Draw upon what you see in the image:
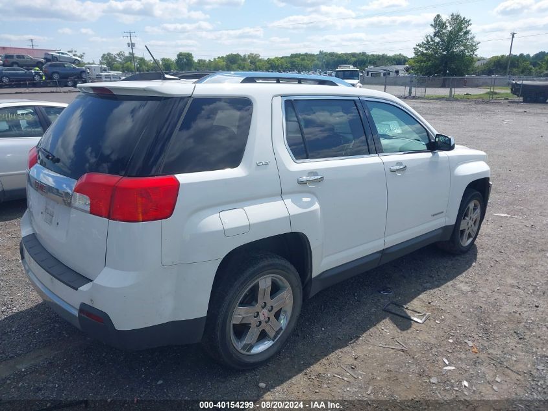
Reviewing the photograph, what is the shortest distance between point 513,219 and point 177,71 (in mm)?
5228

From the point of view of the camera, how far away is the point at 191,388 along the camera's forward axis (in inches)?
116

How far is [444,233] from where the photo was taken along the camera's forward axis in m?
4.81

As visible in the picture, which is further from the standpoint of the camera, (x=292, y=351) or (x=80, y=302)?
(x=292, y=351)

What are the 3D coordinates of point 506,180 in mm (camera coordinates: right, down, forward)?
(4707, -512, 8996)

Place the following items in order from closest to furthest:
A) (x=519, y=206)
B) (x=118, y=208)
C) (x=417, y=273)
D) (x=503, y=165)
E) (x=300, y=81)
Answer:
(x=118, y=208)
(x=300, y=81)
(x=417, y=273)
(x=519, y=206)
(x=503, y=165)

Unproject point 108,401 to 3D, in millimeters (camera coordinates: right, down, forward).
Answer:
(-1042, 1237, 2804)

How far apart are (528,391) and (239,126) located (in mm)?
2631

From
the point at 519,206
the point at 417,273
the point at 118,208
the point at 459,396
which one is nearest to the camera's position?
the point at 118,208

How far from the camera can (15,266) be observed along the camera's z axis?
4.72 m

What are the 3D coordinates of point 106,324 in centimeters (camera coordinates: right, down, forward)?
(-95, 68, 253)

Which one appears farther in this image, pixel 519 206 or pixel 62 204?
pixel 519 206

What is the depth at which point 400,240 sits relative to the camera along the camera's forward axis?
4220 mm

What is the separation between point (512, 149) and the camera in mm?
12630

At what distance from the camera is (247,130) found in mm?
2961

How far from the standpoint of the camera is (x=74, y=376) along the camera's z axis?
3.03 metres

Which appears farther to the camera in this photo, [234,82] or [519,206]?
[519,206]

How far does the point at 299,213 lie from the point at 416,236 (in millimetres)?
1820

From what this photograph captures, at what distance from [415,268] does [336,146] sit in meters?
2.09

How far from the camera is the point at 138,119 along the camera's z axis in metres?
2.65

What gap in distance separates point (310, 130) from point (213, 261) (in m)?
1.34

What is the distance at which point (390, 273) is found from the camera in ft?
15.8

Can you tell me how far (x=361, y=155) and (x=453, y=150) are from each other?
159 centimetres
